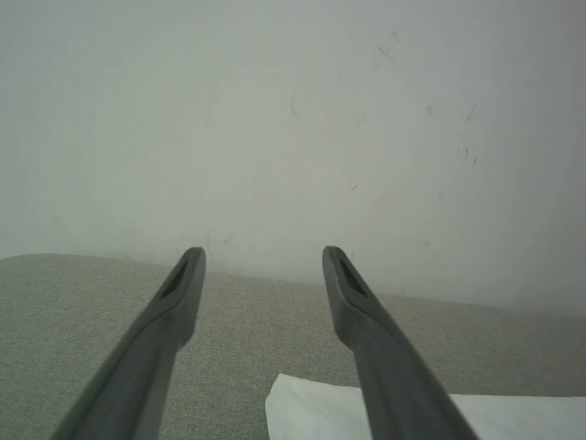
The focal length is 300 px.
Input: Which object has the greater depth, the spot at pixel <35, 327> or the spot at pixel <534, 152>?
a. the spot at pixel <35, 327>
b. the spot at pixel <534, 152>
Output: b. the spot at pixel <534, 152>
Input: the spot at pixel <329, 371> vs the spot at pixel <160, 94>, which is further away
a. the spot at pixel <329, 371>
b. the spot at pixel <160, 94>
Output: b. the spot at pixel <160, 94>
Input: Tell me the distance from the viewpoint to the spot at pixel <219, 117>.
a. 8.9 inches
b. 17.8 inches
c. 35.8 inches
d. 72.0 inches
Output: b. 17.8 inches
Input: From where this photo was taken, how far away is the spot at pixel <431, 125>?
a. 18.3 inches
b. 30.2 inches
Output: a. 18.3 inches
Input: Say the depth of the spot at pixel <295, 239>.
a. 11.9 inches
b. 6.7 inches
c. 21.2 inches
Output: c. 21.2 inches
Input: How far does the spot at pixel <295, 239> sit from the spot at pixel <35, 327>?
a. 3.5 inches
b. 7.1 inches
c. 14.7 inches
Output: c. 14.7 inches
